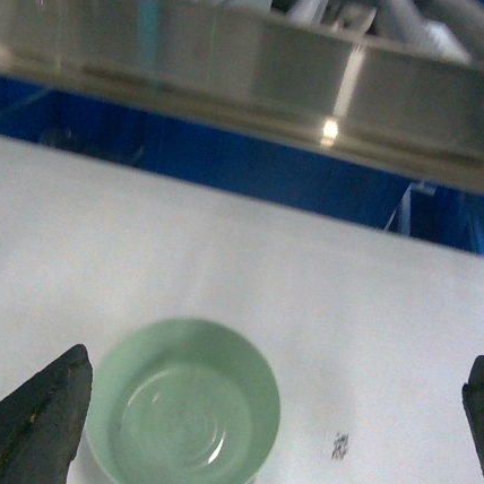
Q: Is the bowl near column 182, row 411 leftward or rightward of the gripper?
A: That's left.
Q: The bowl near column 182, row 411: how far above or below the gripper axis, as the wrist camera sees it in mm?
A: Roughly 179mm down.
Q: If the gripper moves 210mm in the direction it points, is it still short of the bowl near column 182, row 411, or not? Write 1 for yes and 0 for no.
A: 0
